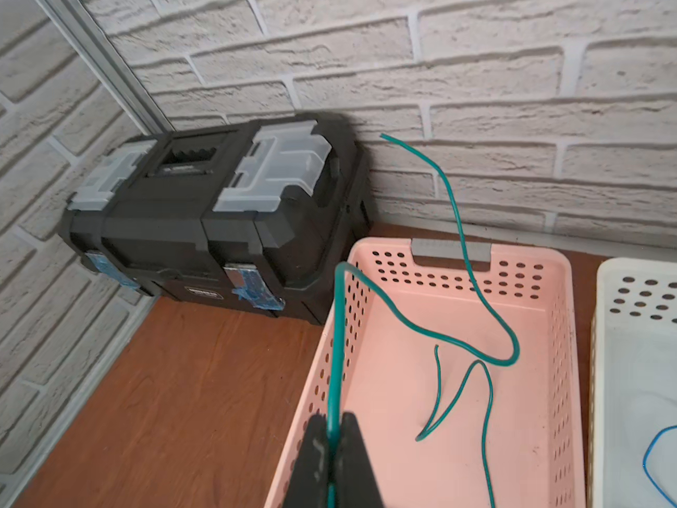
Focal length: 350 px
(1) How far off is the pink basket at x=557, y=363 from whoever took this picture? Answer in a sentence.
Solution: That's 0.311 m.
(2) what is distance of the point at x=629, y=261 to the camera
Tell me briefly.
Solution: 0.296 m from the camera.
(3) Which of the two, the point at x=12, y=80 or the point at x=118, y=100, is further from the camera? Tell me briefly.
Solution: The point at x=118, y=100.
